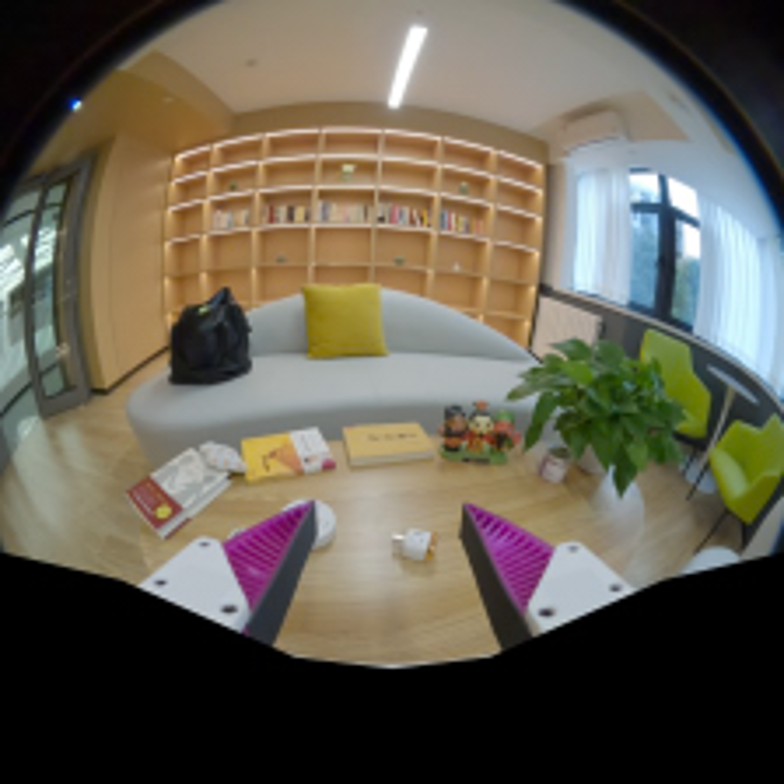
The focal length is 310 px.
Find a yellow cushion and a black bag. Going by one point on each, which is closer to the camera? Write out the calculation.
Yellow cushion: pixel (341, 320), depth ~ 143.9 cm
Black bag: pixel (208, 344), depth ~ 100.2 cm
Compare the depths: 100.2 < 143.9
Answer: black bag
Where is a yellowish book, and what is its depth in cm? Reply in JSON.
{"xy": [365, 446], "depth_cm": 69.8}
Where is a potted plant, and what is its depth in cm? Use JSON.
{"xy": [610, 404], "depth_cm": 53.3}
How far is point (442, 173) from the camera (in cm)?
237.2
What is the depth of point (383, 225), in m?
2.525
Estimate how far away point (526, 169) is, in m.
2.425
